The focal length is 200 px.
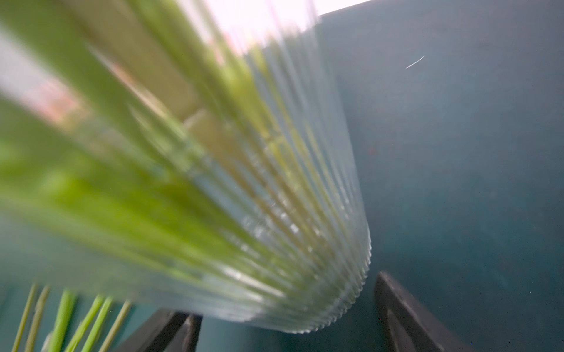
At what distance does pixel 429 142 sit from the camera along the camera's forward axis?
14.1 cm

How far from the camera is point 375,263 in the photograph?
0.112 metres

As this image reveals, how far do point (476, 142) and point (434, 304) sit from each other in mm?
102

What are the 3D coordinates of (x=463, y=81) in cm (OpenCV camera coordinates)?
(14.3, -6.8, 16.0)

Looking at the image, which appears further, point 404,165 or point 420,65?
point 420,65

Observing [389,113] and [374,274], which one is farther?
[389,113]

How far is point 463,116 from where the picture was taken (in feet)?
0.470

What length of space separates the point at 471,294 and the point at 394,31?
25.1 centimetres

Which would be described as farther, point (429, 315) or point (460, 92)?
point (460, 92)

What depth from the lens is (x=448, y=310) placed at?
93mm

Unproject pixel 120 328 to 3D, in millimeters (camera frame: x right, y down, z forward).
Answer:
(-118, 103, 139)

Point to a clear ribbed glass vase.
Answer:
[290,243]

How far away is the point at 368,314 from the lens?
101mm

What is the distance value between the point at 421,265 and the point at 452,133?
0.300 feet

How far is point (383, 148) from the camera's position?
0.494 feet

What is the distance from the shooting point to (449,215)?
0.371ft

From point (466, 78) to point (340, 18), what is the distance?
0.203m

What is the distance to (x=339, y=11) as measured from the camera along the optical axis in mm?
305
